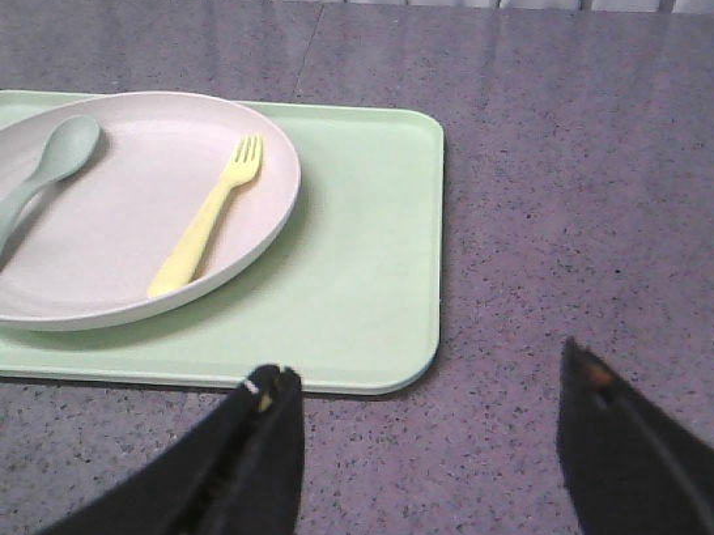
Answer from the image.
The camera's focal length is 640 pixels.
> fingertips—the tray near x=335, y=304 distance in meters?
0.251
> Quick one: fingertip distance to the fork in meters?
0.280
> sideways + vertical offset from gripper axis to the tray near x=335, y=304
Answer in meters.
left: 0.049 and down: 0.096
